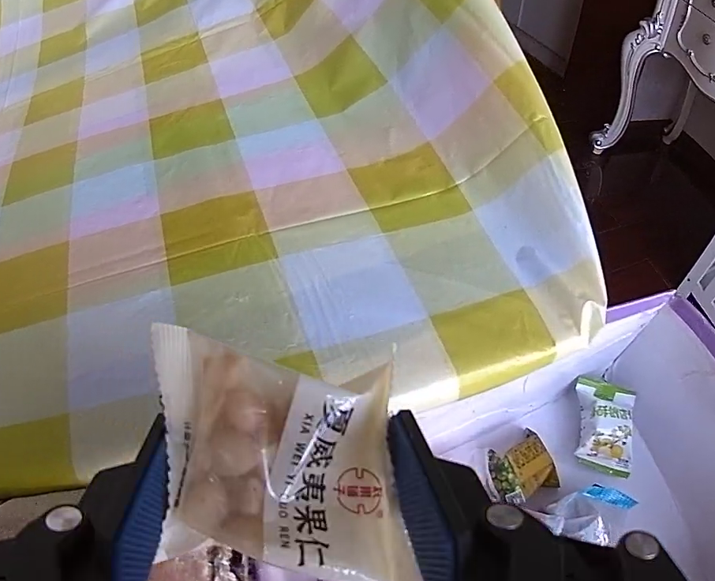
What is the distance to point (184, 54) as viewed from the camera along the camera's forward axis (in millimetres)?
367

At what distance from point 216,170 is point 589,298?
227mm

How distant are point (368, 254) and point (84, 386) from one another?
6.03 inches

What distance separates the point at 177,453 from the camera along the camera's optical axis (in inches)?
4.24

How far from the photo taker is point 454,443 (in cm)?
32.1

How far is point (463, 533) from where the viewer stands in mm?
75

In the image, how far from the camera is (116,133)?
31.0 cm

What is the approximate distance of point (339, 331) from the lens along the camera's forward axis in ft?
0.722

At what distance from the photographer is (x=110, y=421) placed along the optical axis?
184 millimetres

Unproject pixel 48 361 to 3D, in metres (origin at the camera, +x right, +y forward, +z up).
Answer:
(-0.147, 0.197, -0.034)

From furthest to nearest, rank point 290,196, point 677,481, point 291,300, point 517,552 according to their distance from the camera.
point 677,481 → point 290,196 → point 291,300 → point 517,552

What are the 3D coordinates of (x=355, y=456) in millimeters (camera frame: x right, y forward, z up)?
(0, 114, -40)

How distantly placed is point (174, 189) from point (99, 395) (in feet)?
0.448

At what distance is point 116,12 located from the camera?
414 mm

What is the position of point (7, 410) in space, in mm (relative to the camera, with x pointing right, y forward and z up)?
(-161, 179, -56)

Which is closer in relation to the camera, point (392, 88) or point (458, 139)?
point (458, 139)

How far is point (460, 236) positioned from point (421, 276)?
0.038 metres

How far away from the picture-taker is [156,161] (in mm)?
290

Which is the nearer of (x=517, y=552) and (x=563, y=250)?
(x=517, y=552)

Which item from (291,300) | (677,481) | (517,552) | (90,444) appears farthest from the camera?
(677,481)

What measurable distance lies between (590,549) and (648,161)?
1.774 meters

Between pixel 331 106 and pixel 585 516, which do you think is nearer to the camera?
pixel 585 516

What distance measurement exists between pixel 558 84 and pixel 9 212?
189.7 cm
